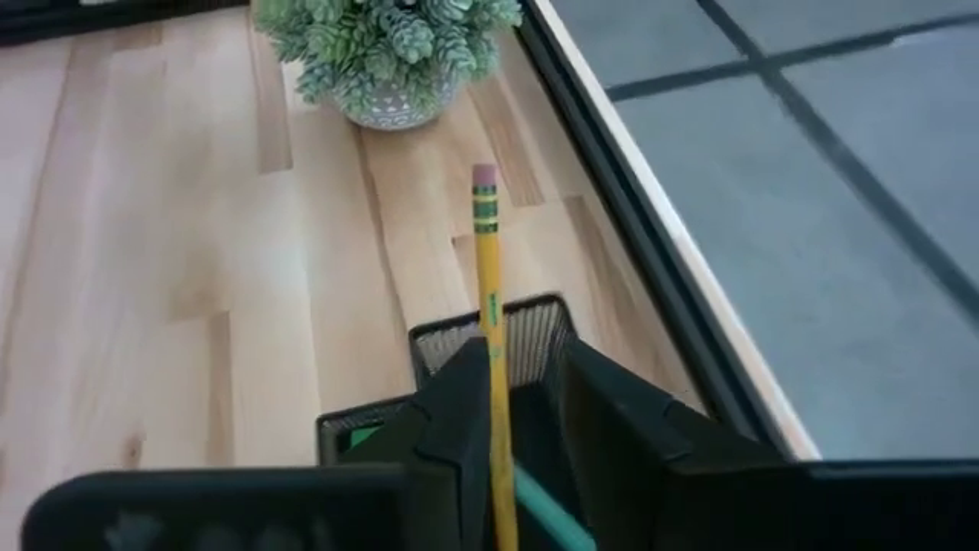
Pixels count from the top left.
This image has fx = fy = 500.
Straight-line range from the fingertips to the organizer at [520, 340]: 7.6 cm.
